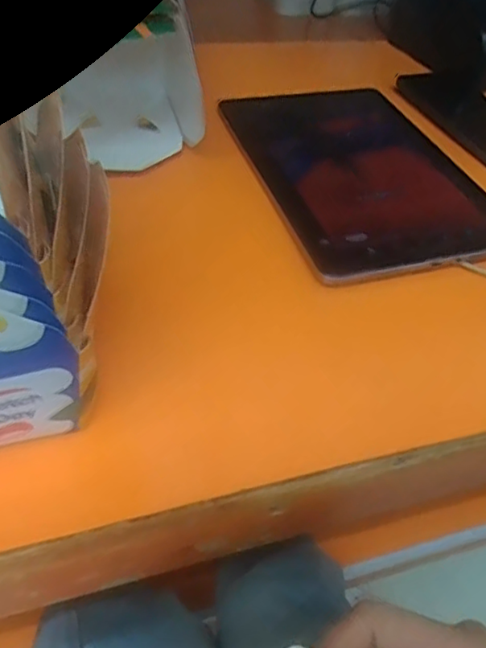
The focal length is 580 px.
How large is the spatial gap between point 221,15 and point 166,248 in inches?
16.40

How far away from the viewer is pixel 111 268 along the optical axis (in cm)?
41.7

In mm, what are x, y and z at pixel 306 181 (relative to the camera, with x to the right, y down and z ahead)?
(48, -109, 437)

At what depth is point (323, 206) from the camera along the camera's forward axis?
16.11 inches

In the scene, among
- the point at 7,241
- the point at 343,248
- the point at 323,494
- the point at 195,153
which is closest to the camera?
the point at 7,241

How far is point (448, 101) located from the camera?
602 mm

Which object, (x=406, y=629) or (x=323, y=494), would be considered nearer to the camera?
(x=406, y=629)

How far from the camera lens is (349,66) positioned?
0.637 m

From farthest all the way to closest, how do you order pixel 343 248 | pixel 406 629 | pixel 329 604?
pixel 329 604 → pixel 343 248 → pixel 406 629

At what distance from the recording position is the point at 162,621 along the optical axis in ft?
1.606

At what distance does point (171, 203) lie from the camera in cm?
43.3

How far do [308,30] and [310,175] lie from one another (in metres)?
0.375

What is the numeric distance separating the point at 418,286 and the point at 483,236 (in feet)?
0.247

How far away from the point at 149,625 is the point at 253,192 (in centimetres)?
36.1

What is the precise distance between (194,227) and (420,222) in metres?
0.163

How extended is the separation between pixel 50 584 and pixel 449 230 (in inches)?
12.98

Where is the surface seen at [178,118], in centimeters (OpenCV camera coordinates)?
(-5.4, -17.3, 48.4)

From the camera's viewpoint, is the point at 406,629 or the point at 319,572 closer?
the point at 406,629

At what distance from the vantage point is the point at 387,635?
0.719ft

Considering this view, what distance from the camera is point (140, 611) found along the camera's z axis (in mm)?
496

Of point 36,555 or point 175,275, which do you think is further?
point 175,275

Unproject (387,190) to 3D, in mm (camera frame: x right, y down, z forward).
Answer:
(108, -100, 426)

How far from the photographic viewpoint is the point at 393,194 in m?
0.423
